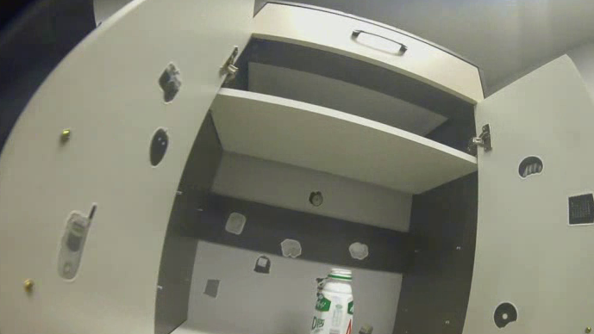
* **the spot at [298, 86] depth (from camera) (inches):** 23.7
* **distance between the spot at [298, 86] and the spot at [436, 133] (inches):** 13.7
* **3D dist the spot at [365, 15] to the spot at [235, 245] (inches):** 71.1
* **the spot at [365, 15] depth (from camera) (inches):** 62.2
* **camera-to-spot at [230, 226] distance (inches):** 22.7
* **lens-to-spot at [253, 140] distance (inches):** 22.0
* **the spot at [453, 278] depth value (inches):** 15.4
